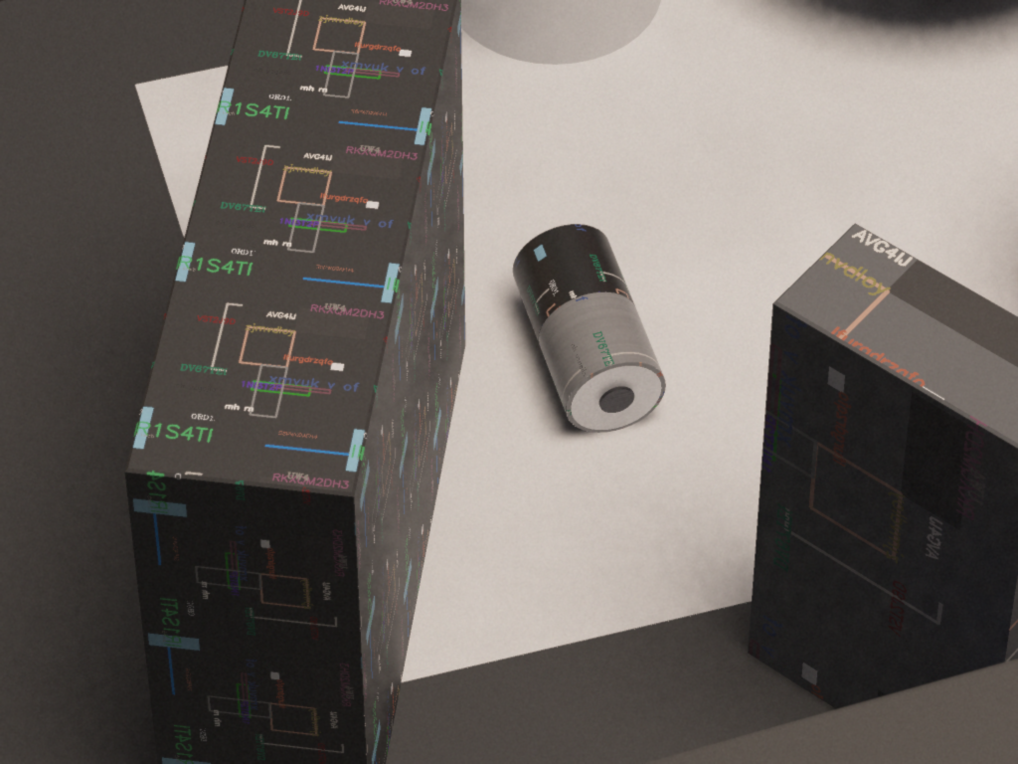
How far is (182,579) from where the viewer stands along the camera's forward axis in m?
1.142

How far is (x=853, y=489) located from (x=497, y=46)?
31.0cm

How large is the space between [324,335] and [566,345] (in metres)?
0.190

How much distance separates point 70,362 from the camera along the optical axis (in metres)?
1.348

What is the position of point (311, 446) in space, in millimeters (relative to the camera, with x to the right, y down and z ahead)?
(-52, 17, 1113)

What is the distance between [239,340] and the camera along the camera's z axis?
113.7cm

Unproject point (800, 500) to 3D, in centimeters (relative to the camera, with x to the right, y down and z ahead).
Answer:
(8.4, 3.4, 120.1)

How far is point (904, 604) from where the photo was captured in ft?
3.932

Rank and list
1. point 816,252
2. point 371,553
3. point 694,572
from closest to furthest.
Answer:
point 371,553 < point 694,572 < point 816,252

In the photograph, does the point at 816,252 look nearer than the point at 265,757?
No

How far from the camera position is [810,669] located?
125.4cm

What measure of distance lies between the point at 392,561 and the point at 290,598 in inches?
2.79

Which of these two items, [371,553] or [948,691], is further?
[371,553]

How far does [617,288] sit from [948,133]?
0.151 meters

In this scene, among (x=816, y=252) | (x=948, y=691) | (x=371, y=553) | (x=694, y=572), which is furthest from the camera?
(x=816, y=252)

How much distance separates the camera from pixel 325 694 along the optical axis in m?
1.174

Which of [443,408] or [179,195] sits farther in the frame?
[179,195]

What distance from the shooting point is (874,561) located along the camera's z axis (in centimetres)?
119.5

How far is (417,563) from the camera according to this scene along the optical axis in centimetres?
127.4

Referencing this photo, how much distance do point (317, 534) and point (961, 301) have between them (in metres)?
0.188

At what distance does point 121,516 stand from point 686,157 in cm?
23.6

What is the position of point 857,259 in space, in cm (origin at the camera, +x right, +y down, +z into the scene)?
(9.6, -3.4, 115.8)

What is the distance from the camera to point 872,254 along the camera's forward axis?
1.159 metres
